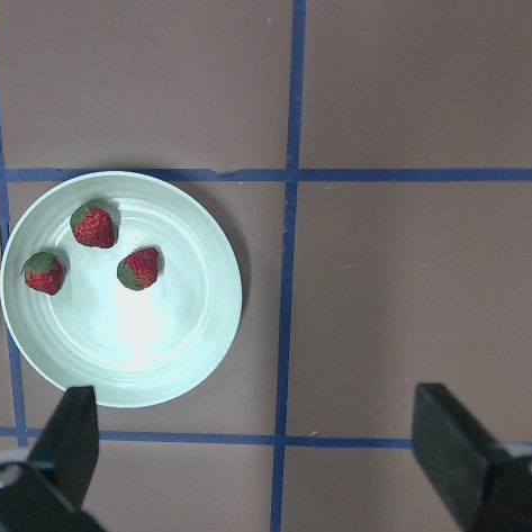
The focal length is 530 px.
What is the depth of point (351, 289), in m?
0.440
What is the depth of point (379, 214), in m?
0.424
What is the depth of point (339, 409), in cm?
46.7
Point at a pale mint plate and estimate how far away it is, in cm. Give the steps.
Location: (185, 361)
Endpoints: (6, 243), (235, 334)
Span in the image = sqrt((235 - 6)^2 + (334 - 243)^2) = 246 px
Real span: about 19.8 cm
Depth = focal length * real span / span in the image = 530 * 19.8 / 246 = 42.7 cm
